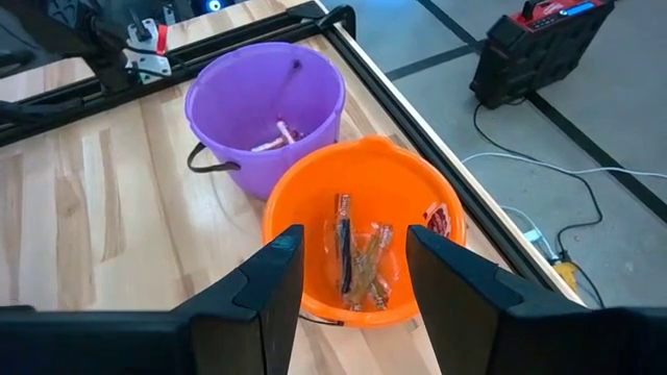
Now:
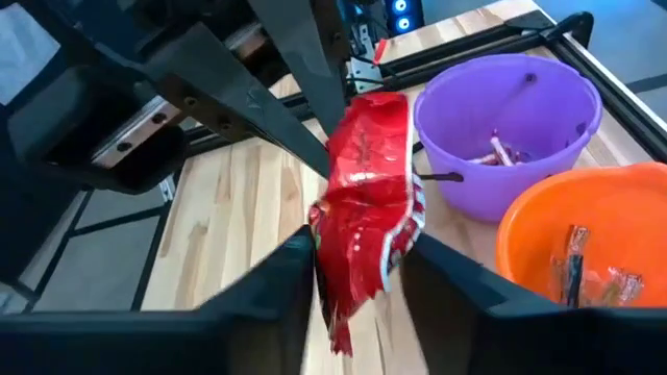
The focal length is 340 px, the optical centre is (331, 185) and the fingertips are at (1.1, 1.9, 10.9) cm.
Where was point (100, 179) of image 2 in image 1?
out of view
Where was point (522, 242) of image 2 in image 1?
[294, 216]
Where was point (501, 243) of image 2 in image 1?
[267, 222]
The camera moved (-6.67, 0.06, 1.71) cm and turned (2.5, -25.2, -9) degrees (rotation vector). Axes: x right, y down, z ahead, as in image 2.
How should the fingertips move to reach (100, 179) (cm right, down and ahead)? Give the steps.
Same point in image 1: out of view, so can't triangulate
Estimated depth ≈ 14.9 cm
Right of the camera = (x - centre x) * depth / focal length = (100 - 331) * 14.9 / 340 = -10.1 cm
Down from the camera = (y - centre y) * depth / focal length = (179 - 185) * 14.9 / 340 = -0.3 cm
From the fingertips = (right, down, depth) - fingertips = (-10.1, -0.3, 14.9) - (1.1, 1.9, 10.9) = (-11.2, -2.2, 4.0) cm
Between the fingers? no
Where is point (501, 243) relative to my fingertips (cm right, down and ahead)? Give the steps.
Same point in image 1: (267, 222)
Lens distortion: small
With the camera's turn undone = (267, 222) rotated by (-2.5, 25.2, 9) degrees = (412, 239)
Shift in x = 412 - 501 = -89 px
Pixels from centre = 412 - 331 = 81 px
Depth = (focal length * move right - pixels from centre * move ahead) / shift = (340 * (-6.67) - 81 * 1.71) / (-89) = (-2267.8 - 138.51) / (-89) = -2406.31 / (-89) = 27.0 cm
Right of the camera ≈ 13.6 cm
Down from the camera ≈ 4.7 cm
From the fingertips = (right, down, depth) - fingertips = (13.6, 4.7, 27.0) - (1.1, 1.9, 10.9) = (12.5, 2.8, 16.1) cm
Between the fingers? no
